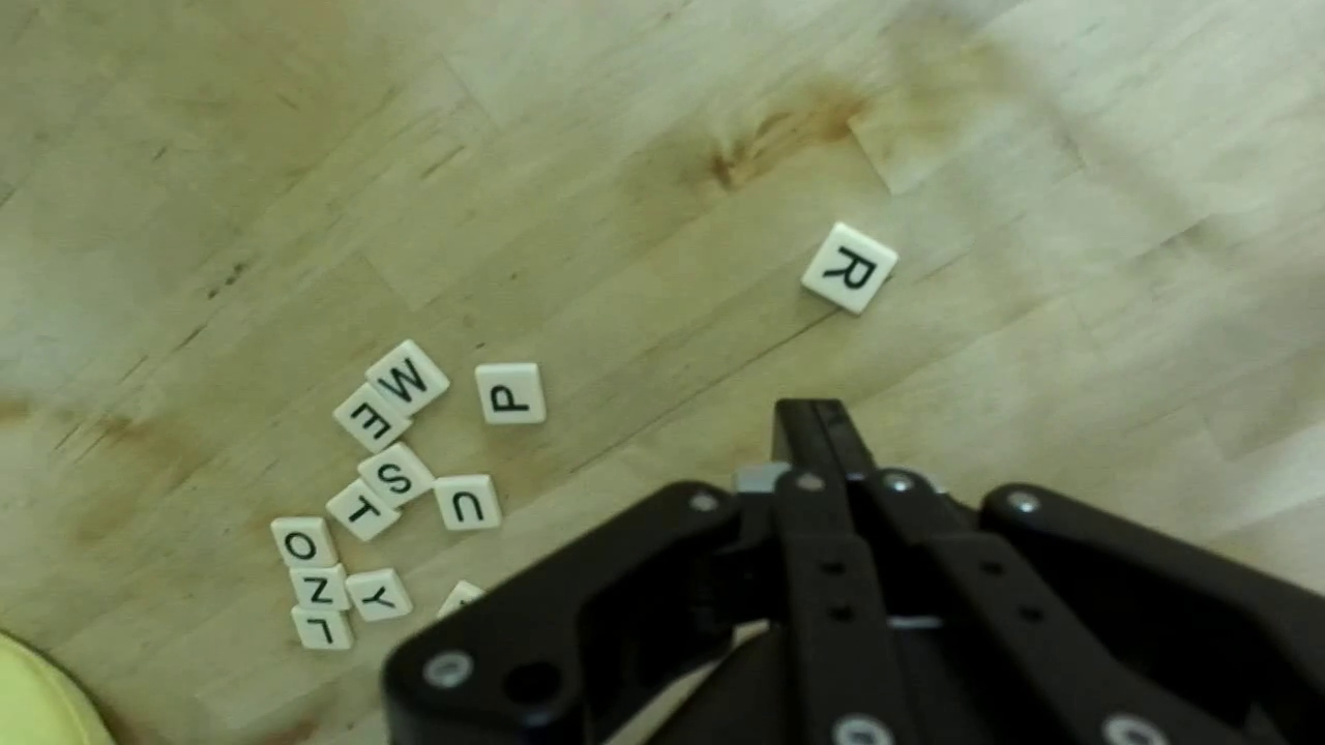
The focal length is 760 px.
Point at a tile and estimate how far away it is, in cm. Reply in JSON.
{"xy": [853, 262], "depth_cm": 20.0}
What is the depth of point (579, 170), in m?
0.199
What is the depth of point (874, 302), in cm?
20.6
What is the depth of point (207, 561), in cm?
27.6
